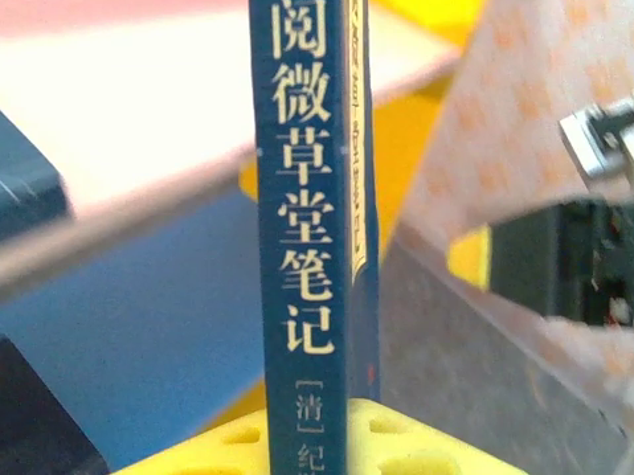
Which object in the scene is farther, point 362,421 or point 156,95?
point 156,95

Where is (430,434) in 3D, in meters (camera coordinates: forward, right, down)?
(0.077, 0.017, 0.029)

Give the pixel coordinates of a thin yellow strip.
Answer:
(359,118)

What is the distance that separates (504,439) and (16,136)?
0.618m

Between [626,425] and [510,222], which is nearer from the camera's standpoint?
[510,222]

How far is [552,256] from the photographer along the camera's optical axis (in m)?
0.260

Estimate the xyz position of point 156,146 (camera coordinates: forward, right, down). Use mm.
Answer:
(226, -70, -40)

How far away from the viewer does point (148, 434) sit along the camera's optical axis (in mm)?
397

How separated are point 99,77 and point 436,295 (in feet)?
2.023

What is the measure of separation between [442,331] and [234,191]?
347mm

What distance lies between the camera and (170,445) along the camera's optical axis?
394mm

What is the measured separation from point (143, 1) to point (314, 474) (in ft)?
1.100

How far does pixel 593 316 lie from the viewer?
0.265 metres

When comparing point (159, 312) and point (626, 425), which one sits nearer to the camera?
point (159, 312)

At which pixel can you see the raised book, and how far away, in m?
[303,184], 0.054 m

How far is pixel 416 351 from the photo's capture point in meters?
0.692

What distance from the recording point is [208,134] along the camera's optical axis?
0.241 metres

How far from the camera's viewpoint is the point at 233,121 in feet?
0.830

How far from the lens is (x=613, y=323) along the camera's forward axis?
0.262 m
